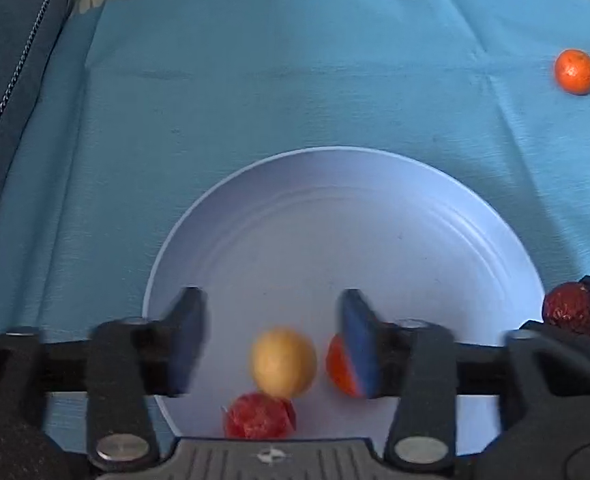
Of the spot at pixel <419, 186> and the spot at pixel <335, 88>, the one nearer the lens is the spot at pixel <419, 186>.
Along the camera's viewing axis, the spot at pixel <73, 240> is 26 cm out.
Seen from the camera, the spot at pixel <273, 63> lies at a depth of 36 cm.
